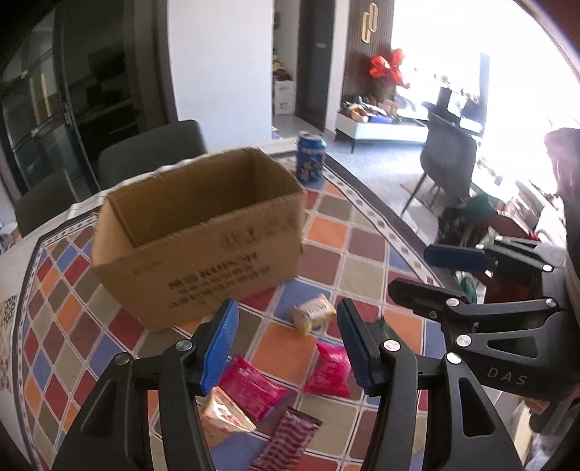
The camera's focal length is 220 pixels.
| distance from camera to pixel (384, 162) | 85.7 in |
| pixel (463, 235) vs pixel (232, 413) nearer | pixel (232, 413) |
| pixel (109, 191) vs pixel (276, 82) farther | pixel (276, 82) |
| 3D dist pixel (232, 413) to pixel (277, 145) | 27.1 in |
| camera range to pixel (277, 145) | 25.9 in |
